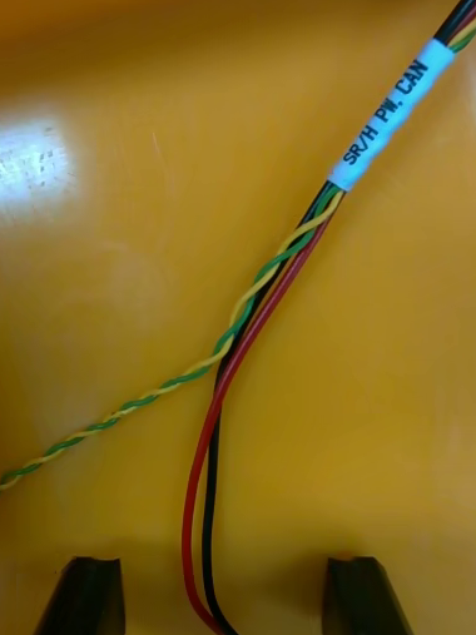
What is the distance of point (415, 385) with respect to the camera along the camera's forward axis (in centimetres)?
9.1

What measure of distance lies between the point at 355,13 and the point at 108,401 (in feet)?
0.26

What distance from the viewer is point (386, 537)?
0.318 ft

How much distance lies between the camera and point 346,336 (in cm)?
9.0

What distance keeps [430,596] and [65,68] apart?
122 millimetres

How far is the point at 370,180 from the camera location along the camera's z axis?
3.33 inches

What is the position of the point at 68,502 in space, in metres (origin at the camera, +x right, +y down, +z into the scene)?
(-0.036, 0.039, 0.102)

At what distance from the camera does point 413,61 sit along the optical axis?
75mm

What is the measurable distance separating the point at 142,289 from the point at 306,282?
1.18 inches

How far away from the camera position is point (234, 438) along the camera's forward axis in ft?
0.31

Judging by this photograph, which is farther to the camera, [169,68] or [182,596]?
[182,596]

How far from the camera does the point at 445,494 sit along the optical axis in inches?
3.71

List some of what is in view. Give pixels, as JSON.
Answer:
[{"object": "cable", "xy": [288, 277]}]

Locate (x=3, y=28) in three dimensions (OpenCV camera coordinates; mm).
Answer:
(-39, -48, 81)

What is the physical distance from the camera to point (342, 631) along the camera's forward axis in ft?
0.27

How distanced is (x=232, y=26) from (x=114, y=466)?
0.273ft
